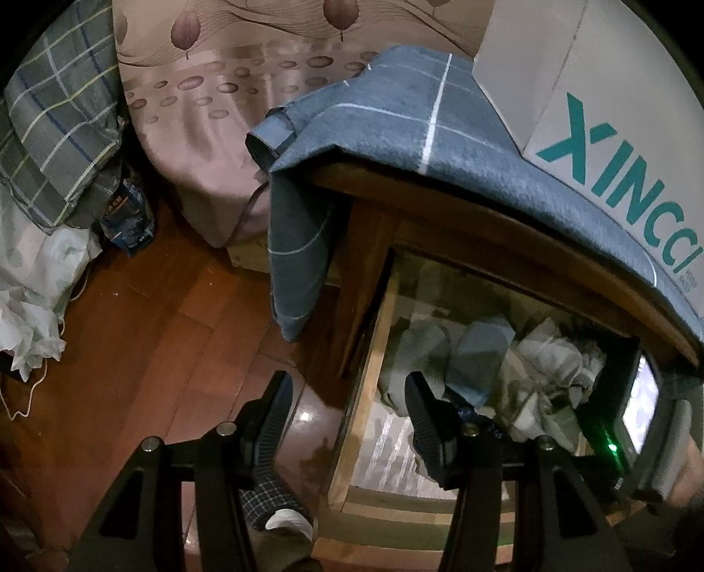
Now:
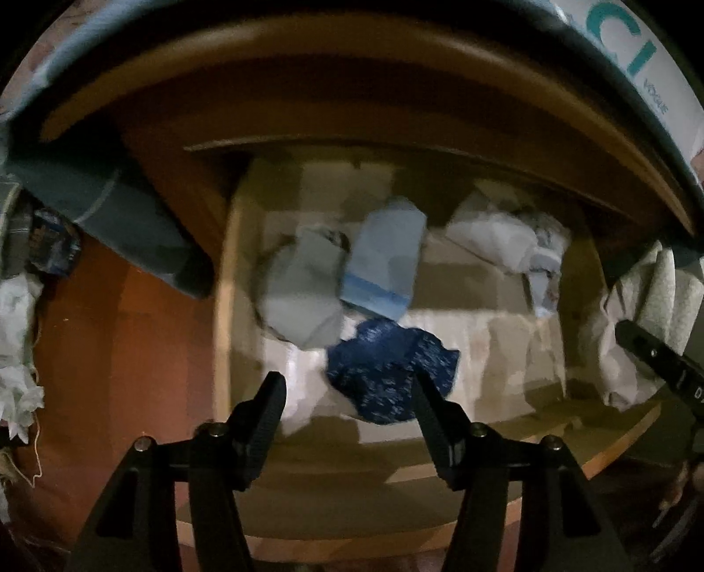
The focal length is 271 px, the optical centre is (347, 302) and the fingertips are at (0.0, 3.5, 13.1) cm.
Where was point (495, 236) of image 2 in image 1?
[555, 356]
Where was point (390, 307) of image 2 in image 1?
[475, 397]
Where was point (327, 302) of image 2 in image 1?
[436, 385]
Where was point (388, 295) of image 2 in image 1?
[476, 388]
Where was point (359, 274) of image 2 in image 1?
[459, 367]
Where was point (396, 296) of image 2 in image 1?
[481, 389]
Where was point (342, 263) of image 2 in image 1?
[449, 355]
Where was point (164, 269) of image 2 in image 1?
[293, 312]
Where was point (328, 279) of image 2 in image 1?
[439, 366]
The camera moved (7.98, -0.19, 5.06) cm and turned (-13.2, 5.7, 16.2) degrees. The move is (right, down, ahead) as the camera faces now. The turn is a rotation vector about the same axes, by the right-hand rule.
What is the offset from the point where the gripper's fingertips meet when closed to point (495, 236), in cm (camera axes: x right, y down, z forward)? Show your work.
Match in image 1: (555, 356)
Lens distortion: too large to triangulate
Estimated depth ≈ 20.4 cm
Right of the camera ≈ 12.8 cm
Down from the camera ≈ -5.7 cm
Offset = (right, down, depth) − fingertips = (12.8, -5.7, 20.4) − (0.0, 3.5, 13.1) = (12.8, -9.2, 7.3) cm
Between the fingers? no
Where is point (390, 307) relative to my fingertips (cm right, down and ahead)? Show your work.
Match in image 1: (475, 397)
Lens distortion: too large to triangulate
Estimated depth ≈ 19.6 cm
Right of the camera = (x − centre x) × depth / focal length = (390 − 347) × 19.6 / 271 = 3.1 cm
Down from the camera = (y − centre y) × depth / focal length = (307 − 302) × 19.6 / 271 = 0.4 cm
Offset = (right, down, depth) − fingertips = (3.1, 0.4, 19.6) − (0.0, 3.5, 13.1) = (3.1, -3.1, 6.5) cm
Between the fingers? no
